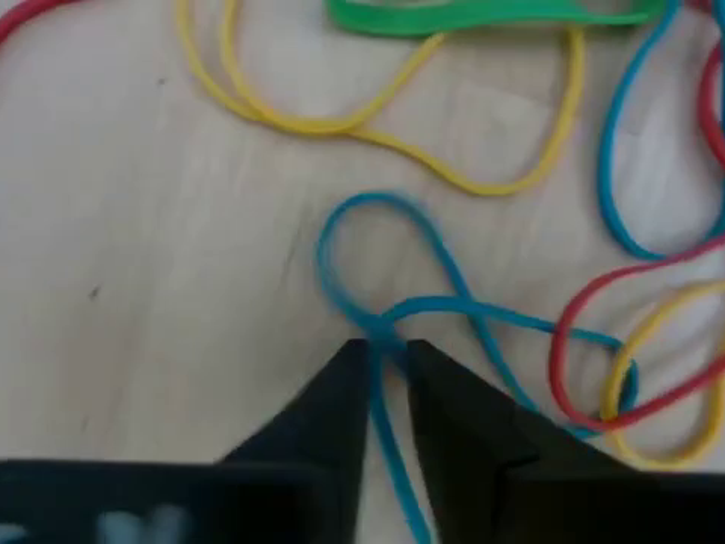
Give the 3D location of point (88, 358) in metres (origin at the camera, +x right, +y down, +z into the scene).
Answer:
(-0.052, 0.016, 0.088)

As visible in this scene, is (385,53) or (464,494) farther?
(385,53)

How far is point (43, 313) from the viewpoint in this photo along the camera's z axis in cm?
8.7

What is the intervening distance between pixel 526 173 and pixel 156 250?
72 mm

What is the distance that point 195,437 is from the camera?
3.61 inches

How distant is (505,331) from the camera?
0.098 meters

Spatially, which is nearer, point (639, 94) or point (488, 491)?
point (488, 491)

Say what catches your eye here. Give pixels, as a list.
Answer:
- blue band (358, 248)

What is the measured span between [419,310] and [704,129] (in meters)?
0.066

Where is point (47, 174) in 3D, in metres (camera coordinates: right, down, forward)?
(-0.058, -0.018, 0.086)

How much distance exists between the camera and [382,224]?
0.094m

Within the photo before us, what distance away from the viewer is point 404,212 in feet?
0.308

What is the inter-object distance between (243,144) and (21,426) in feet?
0.223

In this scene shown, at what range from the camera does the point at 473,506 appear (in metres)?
0.067

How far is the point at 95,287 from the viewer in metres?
0.088

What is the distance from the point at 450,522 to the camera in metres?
0.077

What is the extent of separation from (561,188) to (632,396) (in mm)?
44
